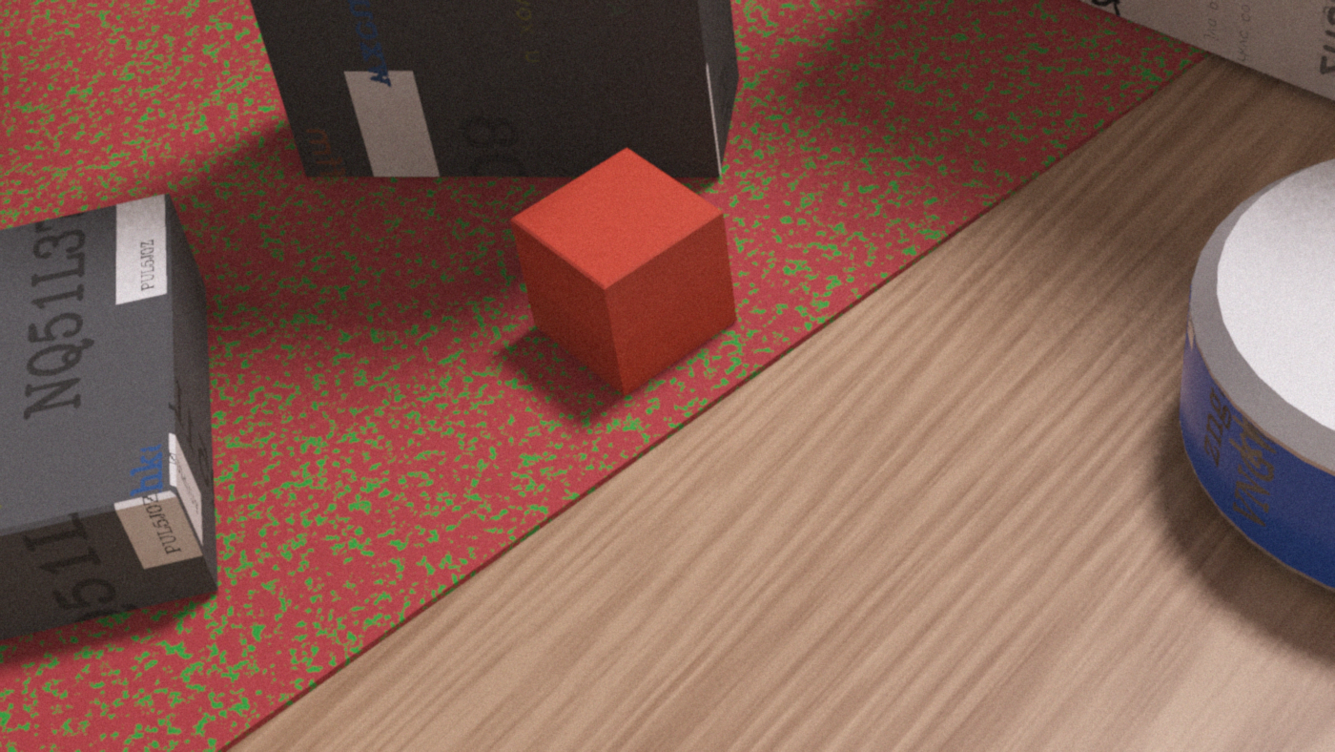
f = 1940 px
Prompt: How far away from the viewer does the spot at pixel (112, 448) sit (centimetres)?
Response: Roughly 33.6 centimetres.

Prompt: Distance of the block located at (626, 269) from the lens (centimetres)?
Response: Depth: 35.1 centimetres.

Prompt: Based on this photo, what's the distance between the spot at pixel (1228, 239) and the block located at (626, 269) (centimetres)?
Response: That's roughly 10.5 centimetres.

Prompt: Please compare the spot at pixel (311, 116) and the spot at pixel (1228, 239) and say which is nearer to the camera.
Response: The spot at pixel (1228, 239) is closest.

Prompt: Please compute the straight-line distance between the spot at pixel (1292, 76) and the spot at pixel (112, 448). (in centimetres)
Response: About 25.0 centimetres, straight-line.

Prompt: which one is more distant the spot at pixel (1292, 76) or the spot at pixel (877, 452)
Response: The spot at pixel (1292, 76).

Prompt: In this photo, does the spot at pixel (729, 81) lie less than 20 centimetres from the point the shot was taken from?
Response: no

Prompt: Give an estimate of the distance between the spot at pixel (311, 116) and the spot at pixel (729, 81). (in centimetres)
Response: 9.0 centimetres

